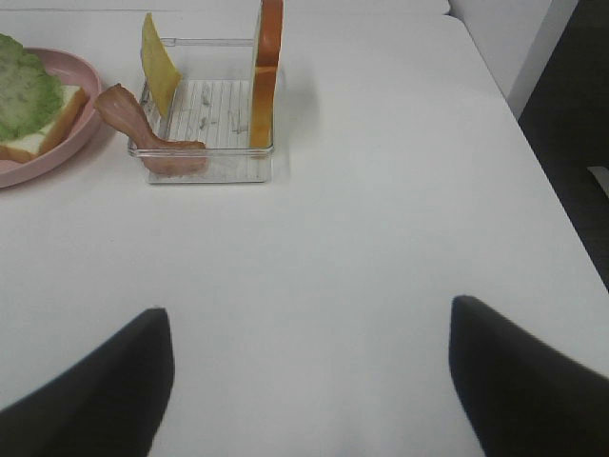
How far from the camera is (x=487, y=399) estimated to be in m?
0.101

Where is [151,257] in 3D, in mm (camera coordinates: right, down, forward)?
(-131, 40, 409)

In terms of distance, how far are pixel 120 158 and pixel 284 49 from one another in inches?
10.37

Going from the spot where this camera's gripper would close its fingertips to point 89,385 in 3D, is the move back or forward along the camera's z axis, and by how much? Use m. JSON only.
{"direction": "back", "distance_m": 0.039}

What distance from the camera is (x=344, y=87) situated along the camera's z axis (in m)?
0.576

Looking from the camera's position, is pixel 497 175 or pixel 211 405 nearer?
pixel 211 405

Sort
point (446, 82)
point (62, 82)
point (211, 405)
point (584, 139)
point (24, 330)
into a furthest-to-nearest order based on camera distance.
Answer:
1. point (584, 139)
2. point (446, 82)
3. point (62, 82)
4. point (24, 330)
5. point (211, 405)

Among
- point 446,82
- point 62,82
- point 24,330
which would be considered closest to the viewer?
point 24,330

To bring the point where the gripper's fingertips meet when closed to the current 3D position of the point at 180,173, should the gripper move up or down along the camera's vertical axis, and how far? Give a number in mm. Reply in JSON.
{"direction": "up", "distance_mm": 67}

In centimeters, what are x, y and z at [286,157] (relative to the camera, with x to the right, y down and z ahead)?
(-1.8, -5.6, 49.5)

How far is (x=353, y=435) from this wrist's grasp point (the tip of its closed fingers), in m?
0.236

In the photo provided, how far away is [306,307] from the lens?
0.382 metres

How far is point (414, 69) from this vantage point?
1.979ft

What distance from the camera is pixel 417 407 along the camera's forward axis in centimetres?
33.5

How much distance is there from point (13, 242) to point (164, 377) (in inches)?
14.75

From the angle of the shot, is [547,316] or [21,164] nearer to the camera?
[547,316]

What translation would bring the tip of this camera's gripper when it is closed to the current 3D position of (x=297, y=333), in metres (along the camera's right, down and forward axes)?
(-0.005, 0.063, 0.247)

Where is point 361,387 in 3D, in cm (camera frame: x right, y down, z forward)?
(4.1, 12.7, 34.2)

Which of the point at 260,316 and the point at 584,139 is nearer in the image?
the point at 260,316

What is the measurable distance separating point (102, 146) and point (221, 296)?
0.225 metres

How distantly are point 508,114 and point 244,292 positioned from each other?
14.61 inches

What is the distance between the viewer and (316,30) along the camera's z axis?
2.137ft

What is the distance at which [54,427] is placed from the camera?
6.9cm

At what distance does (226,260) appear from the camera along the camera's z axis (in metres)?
0.410

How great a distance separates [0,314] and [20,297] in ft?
0.059

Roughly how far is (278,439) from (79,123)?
377mm

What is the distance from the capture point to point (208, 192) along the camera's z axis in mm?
459
